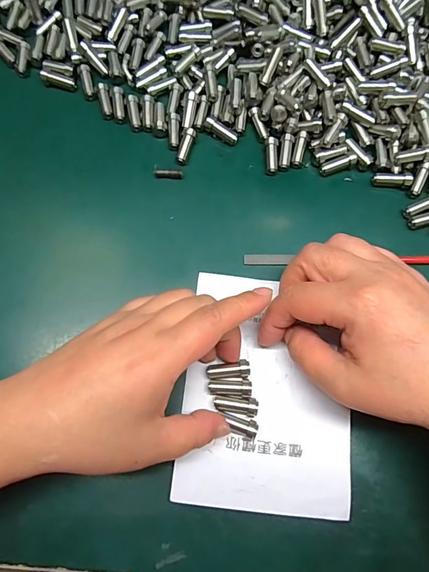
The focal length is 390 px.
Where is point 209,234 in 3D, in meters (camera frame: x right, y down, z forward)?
(-0.004, -0.037, 0.279)

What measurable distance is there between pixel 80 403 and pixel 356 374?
0.440 ft

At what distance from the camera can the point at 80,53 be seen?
0.31m

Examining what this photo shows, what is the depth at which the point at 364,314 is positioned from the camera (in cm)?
18.8

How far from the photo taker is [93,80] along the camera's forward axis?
0.31 m

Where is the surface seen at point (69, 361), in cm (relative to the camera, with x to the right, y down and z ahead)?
(-7.2, 3.8, 19.5)

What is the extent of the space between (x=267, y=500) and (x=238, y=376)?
71 mm

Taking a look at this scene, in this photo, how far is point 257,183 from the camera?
294 millimetres

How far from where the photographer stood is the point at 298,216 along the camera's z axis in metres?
0.29

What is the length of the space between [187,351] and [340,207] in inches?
6.73

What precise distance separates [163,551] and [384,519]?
0.13m

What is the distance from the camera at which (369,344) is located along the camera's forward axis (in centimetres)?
18.9

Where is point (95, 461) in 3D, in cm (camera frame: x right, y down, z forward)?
(-5.6, 8.2, 18.3)

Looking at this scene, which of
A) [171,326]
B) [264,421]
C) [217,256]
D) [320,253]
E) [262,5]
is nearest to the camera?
[171,326]

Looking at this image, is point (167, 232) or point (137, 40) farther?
point (137, 40)

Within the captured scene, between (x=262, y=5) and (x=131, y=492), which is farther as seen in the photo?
(x=262, y=5)

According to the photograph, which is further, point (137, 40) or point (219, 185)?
point (137, 40)

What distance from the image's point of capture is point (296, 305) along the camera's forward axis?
21.3 centimetres

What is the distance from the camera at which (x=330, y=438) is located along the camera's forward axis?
24.0cm

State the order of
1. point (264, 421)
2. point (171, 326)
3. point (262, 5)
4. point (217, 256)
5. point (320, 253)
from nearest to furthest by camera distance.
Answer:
point (171, 326) → point (320, 253) → point (264, 421) → point (217, 256) → point (262, 5)

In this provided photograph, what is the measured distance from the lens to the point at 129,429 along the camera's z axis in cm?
18.8

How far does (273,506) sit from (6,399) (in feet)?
0.52

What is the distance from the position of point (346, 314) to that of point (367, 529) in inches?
5.24
